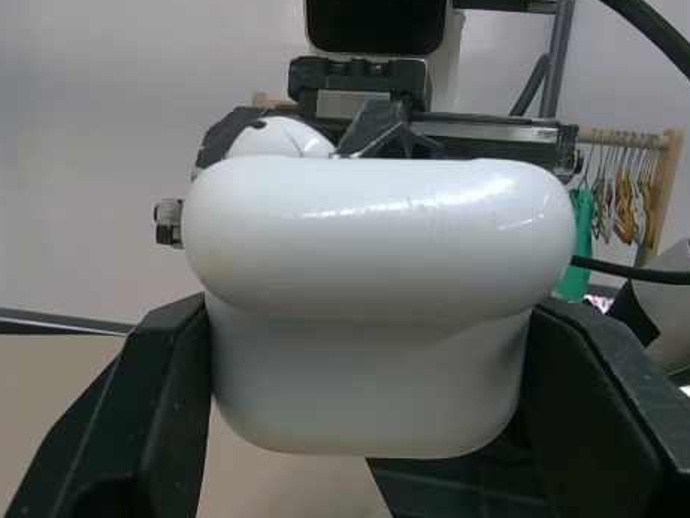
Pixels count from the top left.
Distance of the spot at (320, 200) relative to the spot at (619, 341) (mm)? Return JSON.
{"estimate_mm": 43}
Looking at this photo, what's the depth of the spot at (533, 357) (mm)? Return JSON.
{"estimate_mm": 92}
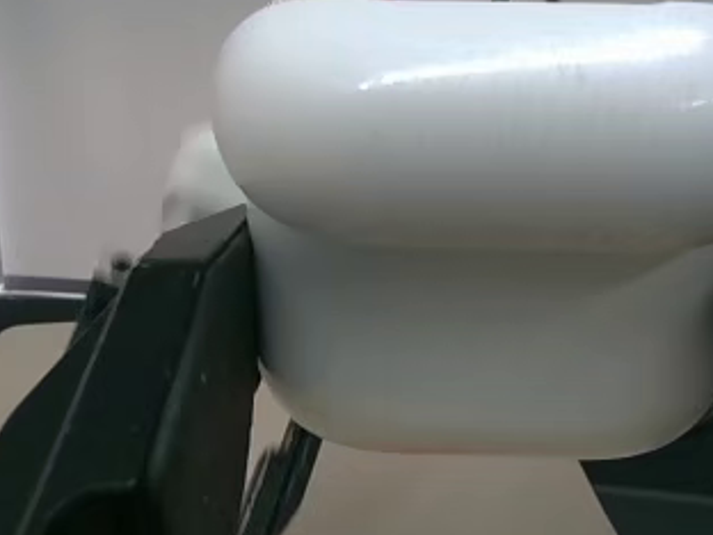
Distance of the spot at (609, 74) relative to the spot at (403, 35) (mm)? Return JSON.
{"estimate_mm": 18}
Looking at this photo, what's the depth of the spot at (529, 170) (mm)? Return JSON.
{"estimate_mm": 75}
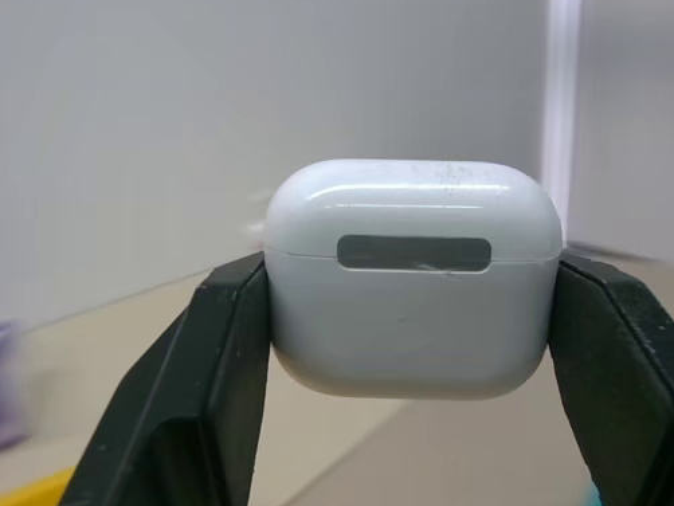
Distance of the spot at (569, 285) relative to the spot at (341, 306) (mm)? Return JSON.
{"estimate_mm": 37}
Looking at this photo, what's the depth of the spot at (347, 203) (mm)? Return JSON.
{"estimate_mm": 83}
